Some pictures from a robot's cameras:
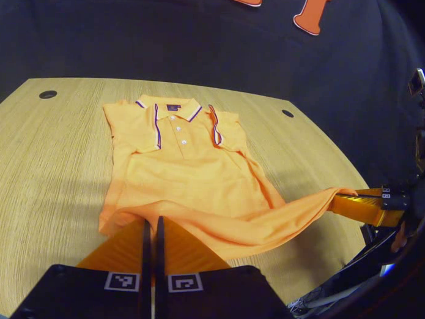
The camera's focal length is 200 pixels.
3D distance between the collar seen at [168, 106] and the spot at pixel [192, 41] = 280 mm
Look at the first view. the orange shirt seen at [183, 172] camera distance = 339 mm
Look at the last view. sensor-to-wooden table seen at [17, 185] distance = 193 mm
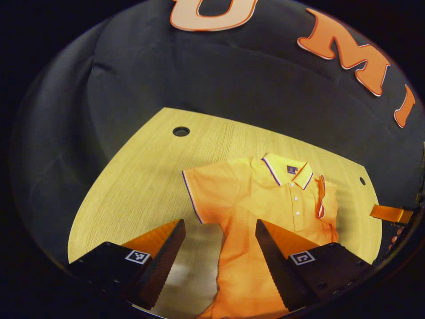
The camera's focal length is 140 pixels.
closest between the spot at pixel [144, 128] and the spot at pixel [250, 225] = the spot at pixel [250, 225]
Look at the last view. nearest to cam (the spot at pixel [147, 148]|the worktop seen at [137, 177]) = the worktop seen at [137, 177]
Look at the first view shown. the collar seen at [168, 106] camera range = 500 mm
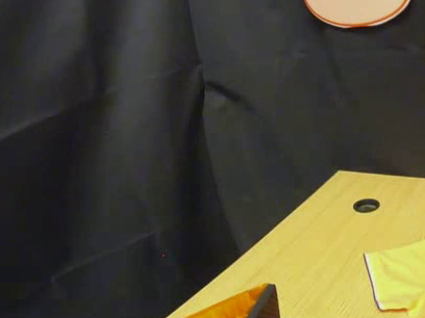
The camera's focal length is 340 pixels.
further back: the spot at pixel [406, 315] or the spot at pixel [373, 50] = the spot at pixel [373, 50]
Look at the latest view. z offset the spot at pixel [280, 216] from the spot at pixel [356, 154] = 167 mm
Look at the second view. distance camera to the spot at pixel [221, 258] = 205 mm
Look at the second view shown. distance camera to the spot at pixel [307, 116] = 413 mm
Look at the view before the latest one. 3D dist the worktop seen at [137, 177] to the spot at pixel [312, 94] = 596 mm
